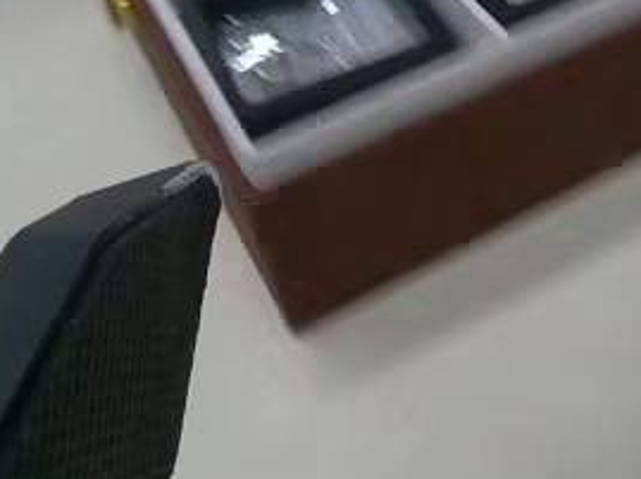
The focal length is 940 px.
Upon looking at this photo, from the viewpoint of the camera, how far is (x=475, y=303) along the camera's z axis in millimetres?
239

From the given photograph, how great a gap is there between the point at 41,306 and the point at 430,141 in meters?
0.149

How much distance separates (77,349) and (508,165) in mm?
172

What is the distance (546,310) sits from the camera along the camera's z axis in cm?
23.3

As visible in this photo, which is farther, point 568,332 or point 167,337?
point 568,332

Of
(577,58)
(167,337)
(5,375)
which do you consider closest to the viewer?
(5,375)

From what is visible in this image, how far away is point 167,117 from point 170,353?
223mm

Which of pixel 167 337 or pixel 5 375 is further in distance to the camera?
pixel 167 337

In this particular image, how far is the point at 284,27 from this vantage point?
29.6cm

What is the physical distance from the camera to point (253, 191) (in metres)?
0.202

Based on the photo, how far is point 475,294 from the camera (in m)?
0.240

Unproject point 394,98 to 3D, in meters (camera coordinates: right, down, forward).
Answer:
(0.016, -0.031, 0.204)

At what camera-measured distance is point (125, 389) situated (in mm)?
80

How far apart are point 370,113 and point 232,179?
1.61 inches

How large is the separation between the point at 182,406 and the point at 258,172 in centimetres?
10.9

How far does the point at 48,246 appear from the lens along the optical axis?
77mm

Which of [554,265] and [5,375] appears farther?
[554,265]

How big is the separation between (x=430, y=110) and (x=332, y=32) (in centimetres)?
9.7

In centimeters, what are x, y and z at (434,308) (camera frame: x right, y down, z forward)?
(2.9, 1.8, 24.0)

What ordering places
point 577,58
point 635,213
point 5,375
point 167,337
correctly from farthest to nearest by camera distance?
point 635,213, point 577,58, point 167,337, point 5,375

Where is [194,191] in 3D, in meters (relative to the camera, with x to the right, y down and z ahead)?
(-0.012, -0.005, 0.095)

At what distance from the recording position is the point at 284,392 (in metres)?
0.235

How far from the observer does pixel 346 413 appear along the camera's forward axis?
22.8cm
